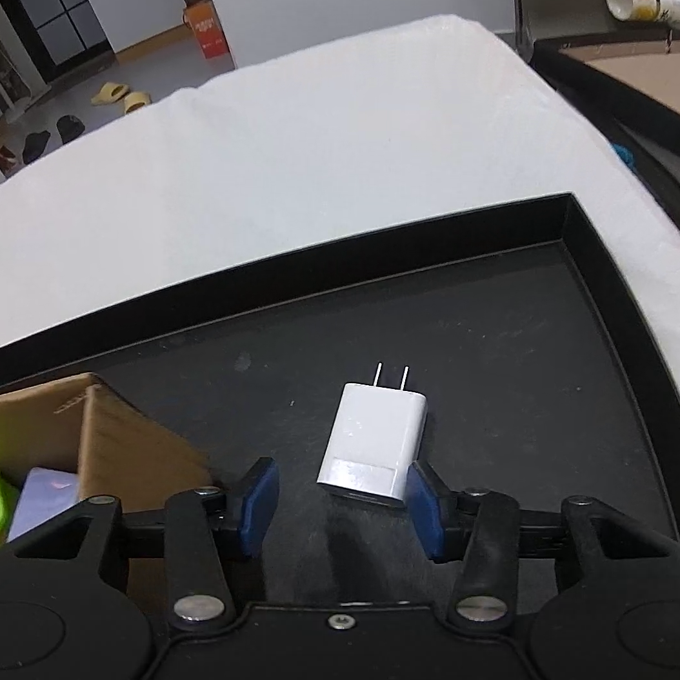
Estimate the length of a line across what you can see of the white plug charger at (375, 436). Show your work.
True span ≈ 4.4 cm
Edge pixels: (358, 498), (389, 388)
Span in the image = sqrt((389 - 358)^2 + (498 - 388)^2) = 114 px
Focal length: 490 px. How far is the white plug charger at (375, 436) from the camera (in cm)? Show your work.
Depth = focal length * true span / span in the image = 490 * 4.4 / 114 = 18.9 cm
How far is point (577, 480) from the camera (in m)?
0.170
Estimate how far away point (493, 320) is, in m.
0.213
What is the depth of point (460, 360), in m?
0.207
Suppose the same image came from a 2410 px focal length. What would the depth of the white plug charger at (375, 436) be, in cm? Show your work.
Depth = focal length * true span / span in the image = 2410 * 4.4 / 114 = 93.0 cm
